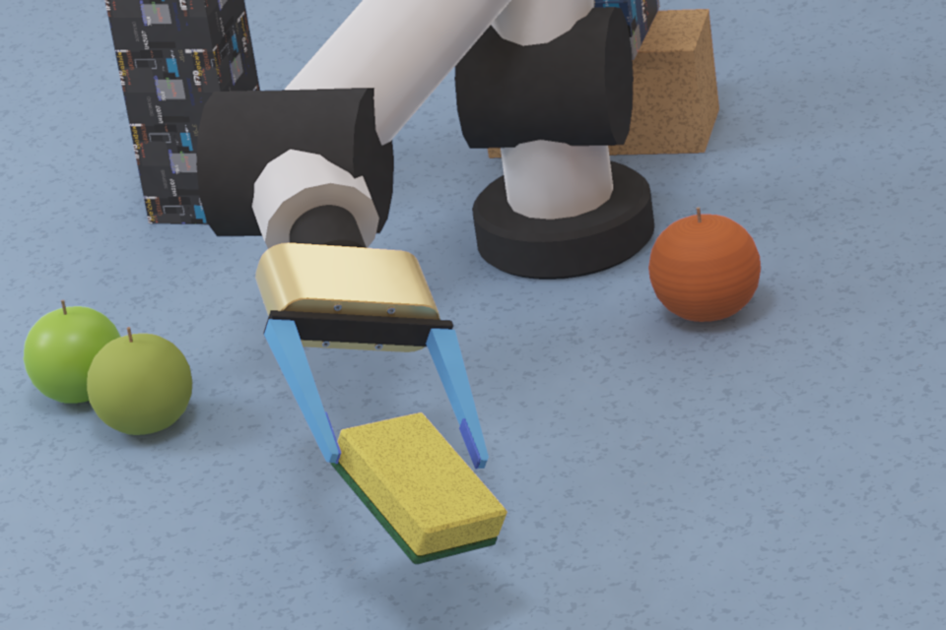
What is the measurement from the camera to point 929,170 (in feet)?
7.64

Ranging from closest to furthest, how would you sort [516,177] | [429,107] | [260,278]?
1. [260,278]
2. [516,177]
3. [429,107]

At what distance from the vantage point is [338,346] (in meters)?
2.00

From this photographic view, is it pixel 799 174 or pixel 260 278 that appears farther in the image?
pixel 799 174

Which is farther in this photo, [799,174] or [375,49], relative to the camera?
[799,174]

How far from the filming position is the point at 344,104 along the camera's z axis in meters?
2.08

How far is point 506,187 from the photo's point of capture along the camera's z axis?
2287mm

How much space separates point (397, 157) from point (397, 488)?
0.64 meters

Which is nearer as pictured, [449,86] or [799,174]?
[799,174]

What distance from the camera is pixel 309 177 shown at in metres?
2.05

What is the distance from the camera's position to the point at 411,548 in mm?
1856

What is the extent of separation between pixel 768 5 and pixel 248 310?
1.869 feet

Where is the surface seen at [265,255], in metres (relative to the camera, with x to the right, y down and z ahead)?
(-0.125, -0.036, 2.008)

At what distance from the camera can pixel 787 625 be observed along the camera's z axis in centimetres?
185.5

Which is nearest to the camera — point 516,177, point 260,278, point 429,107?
point 260,278

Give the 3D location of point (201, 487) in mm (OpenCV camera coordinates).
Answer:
(-169, 108, 2072)

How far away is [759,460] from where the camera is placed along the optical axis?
2.02 m

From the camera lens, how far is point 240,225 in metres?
2.10

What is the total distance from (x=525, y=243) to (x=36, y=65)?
62.2 centimetres

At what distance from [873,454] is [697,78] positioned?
0.46 meters

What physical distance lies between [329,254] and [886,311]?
384 millimetres

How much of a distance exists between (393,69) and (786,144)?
1.296 feet

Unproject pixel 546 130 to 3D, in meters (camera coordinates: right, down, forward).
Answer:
(0.049, -0.123, 2.219)
